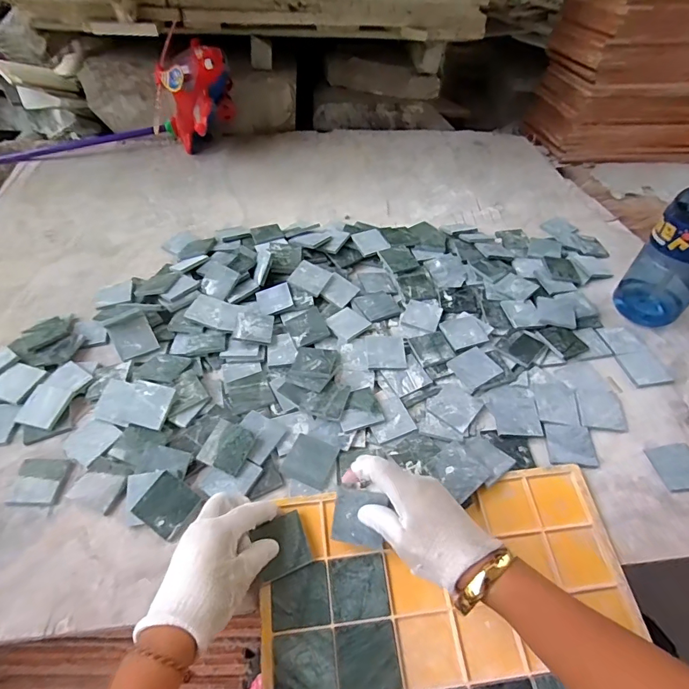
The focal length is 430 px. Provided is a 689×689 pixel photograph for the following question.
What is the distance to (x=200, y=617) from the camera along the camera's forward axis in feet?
1.00

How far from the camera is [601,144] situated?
2.985ft

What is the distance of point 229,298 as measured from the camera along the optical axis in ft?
1.99

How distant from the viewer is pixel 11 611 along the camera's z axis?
380 mm

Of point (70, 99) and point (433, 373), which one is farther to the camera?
point (70, 99)

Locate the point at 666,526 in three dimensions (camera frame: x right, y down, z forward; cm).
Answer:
(31.6, 17.9, 42.1)

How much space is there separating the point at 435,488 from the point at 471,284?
0.37 m

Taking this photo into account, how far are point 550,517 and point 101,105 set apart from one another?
1.09 m

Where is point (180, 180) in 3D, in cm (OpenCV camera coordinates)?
(-31.7, -31.6, 82.8)

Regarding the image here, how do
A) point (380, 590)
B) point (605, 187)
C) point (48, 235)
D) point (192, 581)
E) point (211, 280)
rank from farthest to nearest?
1. point (605, 187)
2. point (48, 235)
3. point (211, 280)
4. point (380, 590)
5. point (192, 581)

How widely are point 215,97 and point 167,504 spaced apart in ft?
2.34

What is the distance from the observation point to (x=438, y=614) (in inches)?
14.67

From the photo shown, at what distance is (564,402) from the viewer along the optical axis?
0.50m

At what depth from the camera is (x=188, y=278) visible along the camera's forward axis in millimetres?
613

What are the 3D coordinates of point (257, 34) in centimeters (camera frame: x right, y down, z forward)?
(-17.6, -62.3, 86.1)

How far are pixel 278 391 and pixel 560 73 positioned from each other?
93.1 centimetres

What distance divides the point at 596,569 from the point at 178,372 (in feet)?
1.59

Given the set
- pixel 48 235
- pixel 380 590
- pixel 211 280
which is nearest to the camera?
pixel 380 590

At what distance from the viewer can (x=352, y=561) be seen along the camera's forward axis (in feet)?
1.29

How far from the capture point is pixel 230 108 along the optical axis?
822 millimetres

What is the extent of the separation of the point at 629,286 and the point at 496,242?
0.648ft

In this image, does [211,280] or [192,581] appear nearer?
[192,581]

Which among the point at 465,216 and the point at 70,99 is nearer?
the point at 465,216
